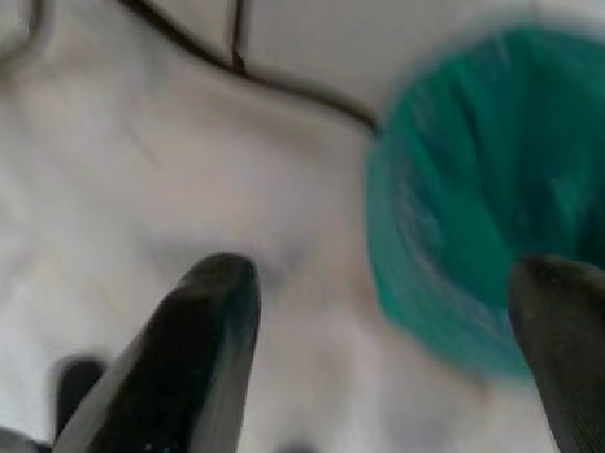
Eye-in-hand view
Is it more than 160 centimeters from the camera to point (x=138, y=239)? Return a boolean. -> False
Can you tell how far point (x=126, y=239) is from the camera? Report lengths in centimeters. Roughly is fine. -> 69 centimeters
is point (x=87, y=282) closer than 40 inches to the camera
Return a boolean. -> True
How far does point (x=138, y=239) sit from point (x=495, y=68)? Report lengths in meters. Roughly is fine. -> 0.48 meters
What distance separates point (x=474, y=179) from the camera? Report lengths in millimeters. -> 443 millimeters
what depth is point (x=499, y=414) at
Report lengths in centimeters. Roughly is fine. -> 61 centimeters
